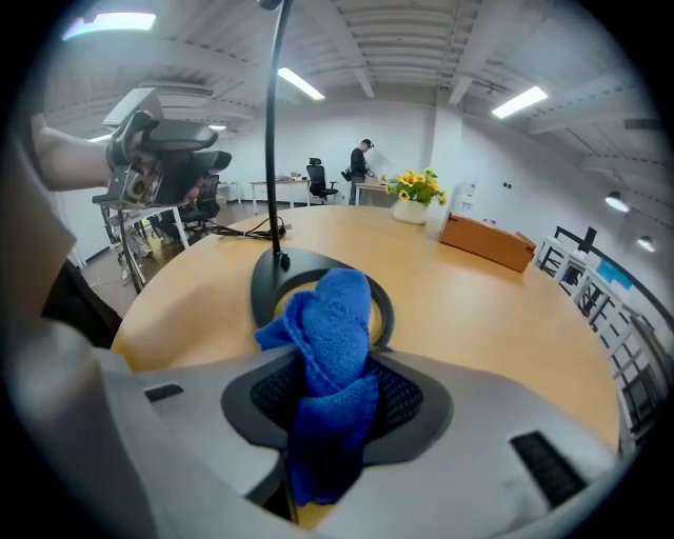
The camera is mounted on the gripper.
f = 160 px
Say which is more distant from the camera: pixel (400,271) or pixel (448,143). Pixel (448,143)
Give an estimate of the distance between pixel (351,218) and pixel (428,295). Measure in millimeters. Approximately 374 millimeters
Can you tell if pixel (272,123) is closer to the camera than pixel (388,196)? Yep
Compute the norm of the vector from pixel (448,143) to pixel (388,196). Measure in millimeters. Approximately 1695 millimeters
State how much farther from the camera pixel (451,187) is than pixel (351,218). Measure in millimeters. Approximately 2142 millimeters
